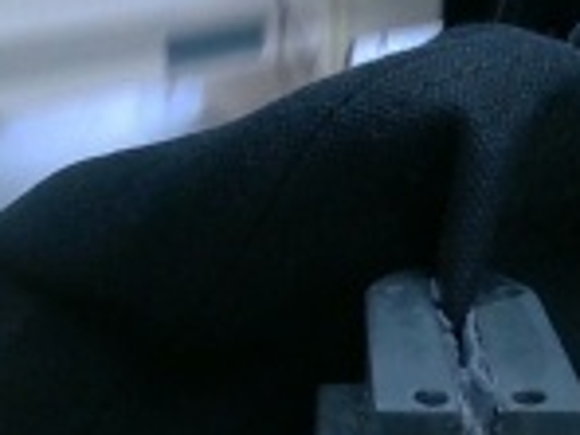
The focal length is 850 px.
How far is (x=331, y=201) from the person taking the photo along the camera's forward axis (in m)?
0.107

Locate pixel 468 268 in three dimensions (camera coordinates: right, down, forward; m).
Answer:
(0.021, 0.006, 0.100)

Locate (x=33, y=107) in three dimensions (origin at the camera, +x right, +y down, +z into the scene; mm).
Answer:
(-426, -180, 1474)

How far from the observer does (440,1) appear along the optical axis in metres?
1.773

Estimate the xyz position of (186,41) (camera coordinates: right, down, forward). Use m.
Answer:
(-0.182, -0.313, 1.570)

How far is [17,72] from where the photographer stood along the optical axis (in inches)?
56.40

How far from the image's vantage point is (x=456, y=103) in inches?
4.03

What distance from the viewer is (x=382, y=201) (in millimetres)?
109

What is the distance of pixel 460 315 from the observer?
98 millimetres

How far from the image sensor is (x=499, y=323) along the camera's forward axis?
9.4cm

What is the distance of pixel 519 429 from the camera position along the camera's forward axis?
0.250ft

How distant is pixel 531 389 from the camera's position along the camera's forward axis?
3.13 inches

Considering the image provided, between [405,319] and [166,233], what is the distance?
0.102 feet

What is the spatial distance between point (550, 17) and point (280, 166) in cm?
152.3
